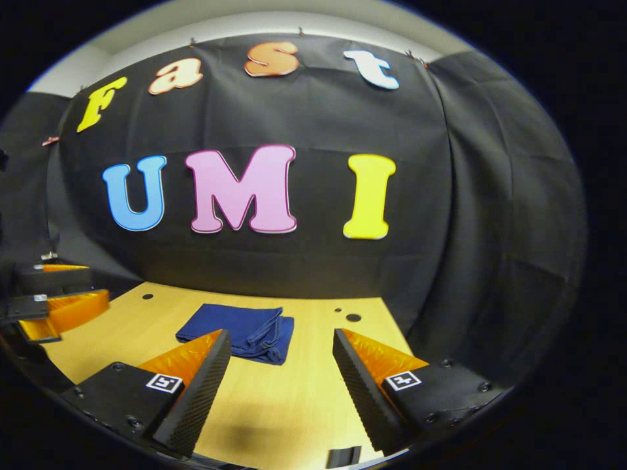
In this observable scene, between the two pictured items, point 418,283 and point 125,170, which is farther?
point 418,283

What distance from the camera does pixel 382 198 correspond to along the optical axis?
0.64m

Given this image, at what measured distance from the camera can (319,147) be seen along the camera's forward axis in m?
0.58

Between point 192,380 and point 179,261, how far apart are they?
741mm

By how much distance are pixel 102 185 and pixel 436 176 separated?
129.7 cm

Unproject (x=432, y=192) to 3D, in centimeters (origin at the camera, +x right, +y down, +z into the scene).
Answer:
(43.5, -16.9, 65.1)

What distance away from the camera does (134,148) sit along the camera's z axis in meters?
0.48

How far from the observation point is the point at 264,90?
0.49 m

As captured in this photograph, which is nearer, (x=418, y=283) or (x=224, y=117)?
(x=224, y=117)

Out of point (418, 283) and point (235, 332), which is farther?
point (418, 283)

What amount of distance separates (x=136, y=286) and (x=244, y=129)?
925mm

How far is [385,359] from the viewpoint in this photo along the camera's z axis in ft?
0.32

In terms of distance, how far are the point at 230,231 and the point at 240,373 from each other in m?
0.48

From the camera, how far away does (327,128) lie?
55.8 cm

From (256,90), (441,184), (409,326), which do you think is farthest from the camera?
(409,326)

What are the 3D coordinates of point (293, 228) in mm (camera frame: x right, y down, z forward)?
(-61, -24, 649)

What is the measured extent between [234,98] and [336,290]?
82.6 centimetres

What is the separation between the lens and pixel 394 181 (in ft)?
2.07

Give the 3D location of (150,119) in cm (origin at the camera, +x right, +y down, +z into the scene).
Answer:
(-54.2, -48.1, 45.7)

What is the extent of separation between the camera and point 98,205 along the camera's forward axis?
0.52 meters

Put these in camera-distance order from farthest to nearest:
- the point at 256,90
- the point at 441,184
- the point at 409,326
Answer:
the point at 409,326
the point at 441,184
the point at 256,90

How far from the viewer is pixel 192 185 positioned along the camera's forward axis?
56.7 centimetres

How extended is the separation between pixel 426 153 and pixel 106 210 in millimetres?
1266
